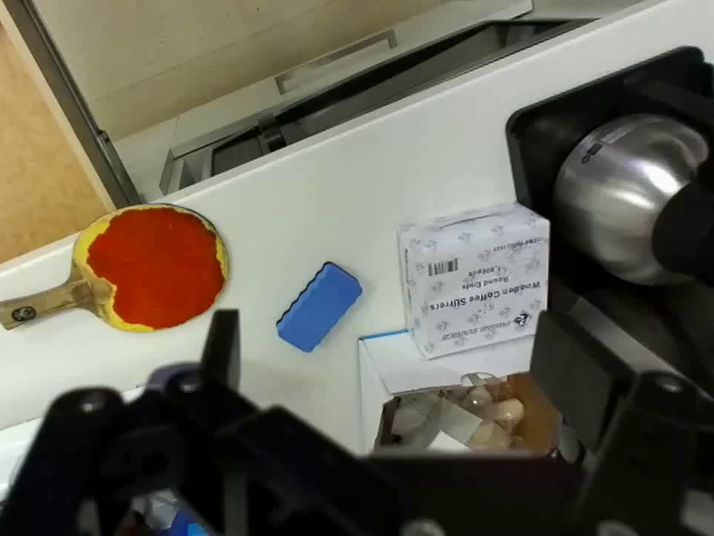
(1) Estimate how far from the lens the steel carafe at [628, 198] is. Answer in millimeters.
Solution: 562 mm
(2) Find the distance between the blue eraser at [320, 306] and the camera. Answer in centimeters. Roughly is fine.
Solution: 66 cm
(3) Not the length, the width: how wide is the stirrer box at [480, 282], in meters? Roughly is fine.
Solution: 0.16 m
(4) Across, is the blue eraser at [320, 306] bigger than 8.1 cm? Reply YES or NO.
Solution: NO
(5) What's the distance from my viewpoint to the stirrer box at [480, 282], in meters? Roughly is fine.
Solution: 0.62 m
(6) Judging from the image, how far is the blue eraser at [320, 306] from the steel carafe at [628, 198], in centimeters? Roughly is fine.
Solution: 35 cm
